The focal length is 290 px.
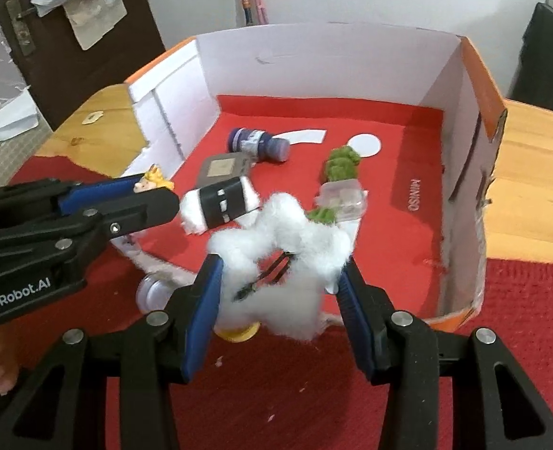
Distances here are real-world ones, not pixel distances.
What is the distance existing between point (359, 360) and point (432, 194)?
0.604ft

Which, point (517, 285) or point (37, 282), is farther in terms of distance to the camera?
point (517, 285)

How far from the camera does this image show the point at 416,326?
0.243ft

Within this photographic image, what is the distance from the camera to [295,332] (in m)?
0.10

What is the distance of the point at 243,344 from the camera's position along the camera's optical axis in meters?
0.18

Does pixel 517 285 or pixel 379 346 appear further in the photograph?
pixel 517 285

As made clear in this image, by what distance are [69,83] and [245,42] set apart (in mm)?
1146

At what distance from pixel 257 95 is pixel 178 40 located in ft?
4.62

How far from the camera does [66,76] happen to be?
0.88 meters

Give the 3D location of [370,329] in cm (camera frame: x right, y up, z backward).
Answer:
(2.6, -3.0, -7.6)

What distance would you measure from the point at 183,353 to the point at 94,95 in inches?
27.56

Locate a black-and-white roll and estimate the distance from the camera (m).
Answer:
(223, 202), 0.220 m

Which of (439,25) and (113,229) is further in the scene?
(439,25)

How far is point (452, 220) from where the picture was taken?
0.653ft

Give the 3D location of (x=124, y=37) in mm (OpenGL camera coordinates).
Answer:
(-768, 903, -1092)

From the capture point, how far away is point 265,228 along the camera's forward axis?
5.05 inches

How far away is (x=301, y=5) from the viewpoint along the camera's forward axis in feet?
3.19

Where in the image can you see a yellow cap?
(240, 333)

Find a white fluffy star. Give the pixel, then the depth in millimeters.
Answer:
[280, 255], 128 millimeters

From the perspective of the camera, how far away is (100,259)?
0.25m
